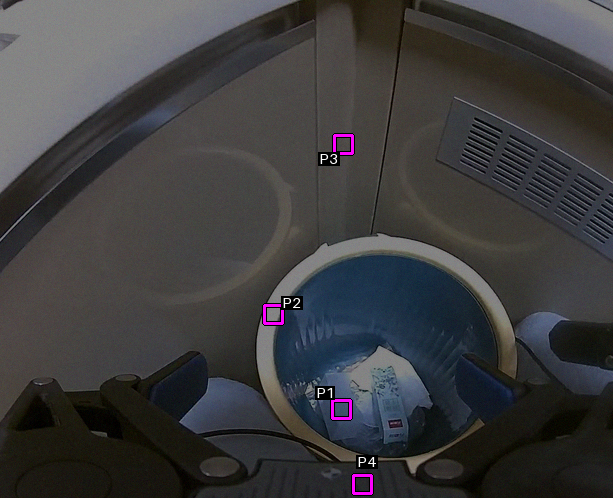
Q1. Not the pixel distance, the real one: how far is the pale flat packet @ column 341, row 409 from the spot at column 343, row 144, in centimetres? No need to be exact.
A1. 41 centimetres

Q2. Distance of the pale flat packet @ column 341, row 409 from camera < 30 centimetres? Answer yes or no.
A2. No

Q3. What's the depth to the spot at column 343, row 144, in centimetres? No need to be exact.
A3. 43 centimetres

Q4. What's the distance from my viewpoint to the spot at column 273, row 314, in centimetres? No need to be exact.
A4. 41 centimetres

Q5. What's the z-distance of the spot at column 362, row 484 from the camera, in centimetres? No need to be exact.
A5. 5 centimetres

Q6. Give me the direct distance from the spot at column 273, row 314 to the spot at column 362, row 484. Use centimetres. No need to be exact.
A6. 36 centimetres

